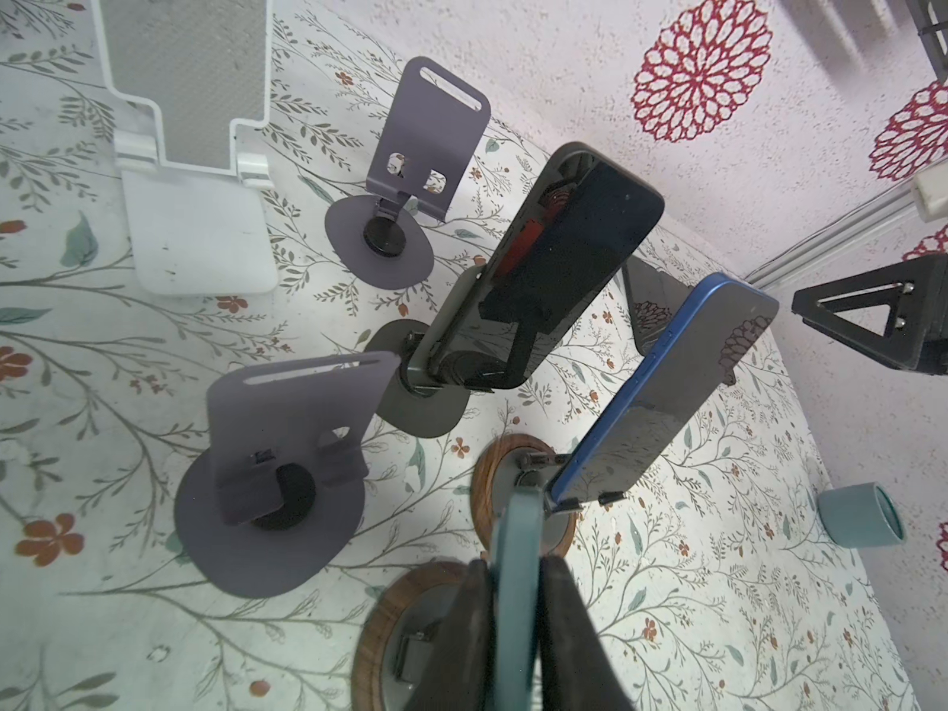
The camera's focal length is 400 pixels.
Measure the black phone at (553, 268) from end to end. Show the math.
Real size: about 14.1 cm
Endpoints: (478, 389), (618, 165)
Size in pixels = sqrt((618 - 478)^2 + (389 - 165)^2) = 264 px
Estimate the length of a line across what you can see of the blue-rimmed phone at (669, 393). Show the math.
Real size: about 14.5 cm
Endpoints: (591, 500), (749, 286)
Size in pixels = sqrt((749 - 591)^2 + (500 - 286)^2) = 266 px
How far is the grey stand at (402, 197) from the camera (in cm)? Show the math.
Real size: about 14.1 cm
Endpoints: (359, 278), (464, 82)
Size in pixels = sqrt((464 - 359)^2 + (278 - 82)^2) = 222 px
Distance = focal length * real size / size in pixels = 400 * 14.1 / 222 = 25.4 cm
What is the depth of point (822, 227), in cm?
76.3
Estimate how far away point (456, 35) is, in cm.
45.2
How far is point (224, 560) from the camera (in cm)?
18.3
